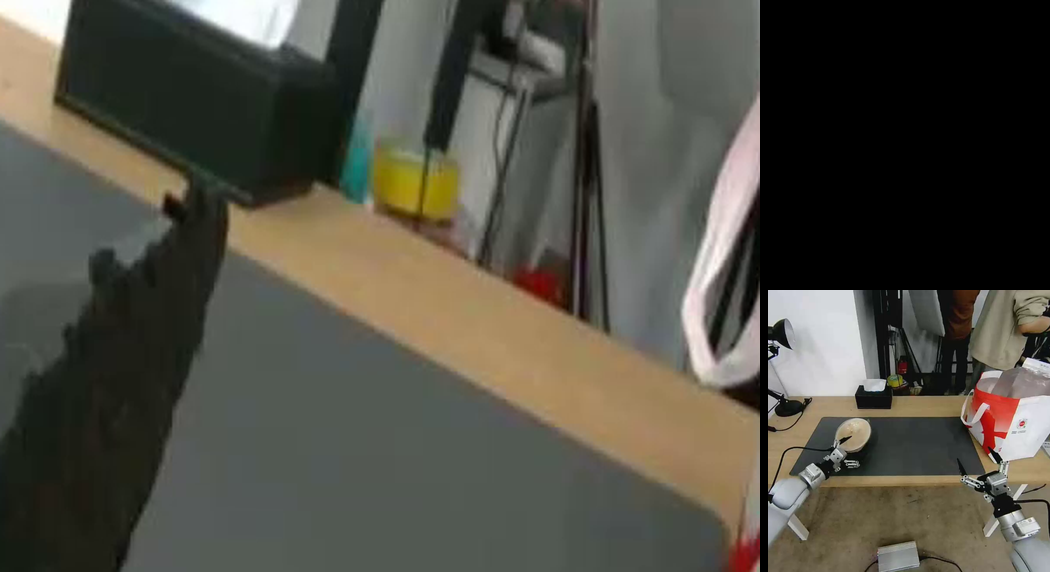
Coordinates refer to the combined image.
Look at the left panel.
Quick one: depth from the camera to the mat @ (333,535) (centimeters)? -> 42 centimeters
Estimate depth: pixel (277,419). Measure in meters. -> 0.48 meters
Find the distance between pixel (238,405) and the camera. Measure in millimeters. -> 480 millimeters
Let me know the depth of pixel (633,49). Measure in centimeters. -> 279 centimeters
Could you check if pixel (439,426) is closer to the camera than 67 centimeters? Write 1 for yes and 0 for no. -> 1
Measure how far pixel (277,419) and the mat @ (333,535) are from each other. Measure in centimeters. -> 8 centimeters
